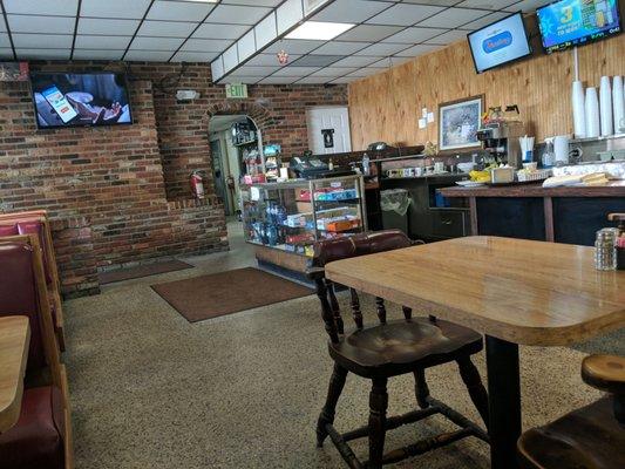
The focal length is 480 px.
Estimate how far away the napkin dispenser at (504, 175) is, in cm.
351.2
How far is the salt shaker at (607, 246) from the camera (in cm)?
130.1
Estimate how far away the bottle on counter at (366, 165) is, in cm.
629.3
